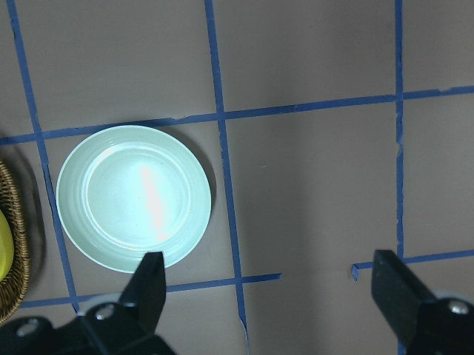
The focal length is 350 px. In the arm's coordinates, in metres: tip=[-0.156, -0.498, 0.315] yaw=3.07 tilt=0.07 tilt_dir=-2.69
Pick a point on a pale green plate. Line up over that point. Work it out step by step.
Pale green plate: at (134, 192)
Where the gripper would land: (242, 165)
Gap right in the picture ≈ -0.146 m
Gap up in the picture ≈ -0.033 m
Picture right, in the arm's axes = (cos(yaw), sin(yaw)) = (cos(3.07), sin(3.07)) = (-0.997, 0.072)
Picture up, in the arm's axes = (-sin(yaw), cos(yaw)) = (-0.072, -0.997)
Move = gap right × picture right + gap up × picture up = -0.146 × (-0.997, 0.072) + (-0.033) × (-0.072, -0.997) = (0.148, 0.022) m
Target = tip + move = (-0.156, -0.498) + (0.148, 0.022) = (-0.008, -0.476) m
Length of the move = √(0.148² + 0.022²) = 0.150 m
Lined up already (within 0.02 m)? 0.150 ≥ 0.02, so no
